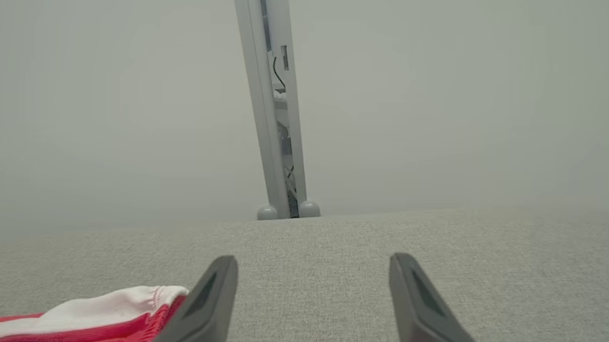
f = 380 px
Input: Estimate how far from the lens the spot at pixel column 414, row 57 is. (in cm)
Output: Approx. 59.4 centimetres
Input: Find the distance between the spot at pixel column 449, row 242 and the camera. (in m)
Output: Approx. 0.312 metres
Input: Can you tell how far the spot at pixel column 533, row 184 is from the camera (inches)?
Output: Approx. 25.8 inches
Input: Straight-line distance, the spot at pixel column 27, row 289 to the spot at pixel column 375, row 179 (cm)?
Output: Approx. 52.0 centimetres
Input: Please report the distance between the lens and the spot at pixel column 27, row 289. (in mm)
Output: Approx. 289 millimetres
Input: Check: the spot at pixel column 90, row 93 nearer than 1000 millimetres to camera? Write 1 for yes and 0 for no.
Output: 1
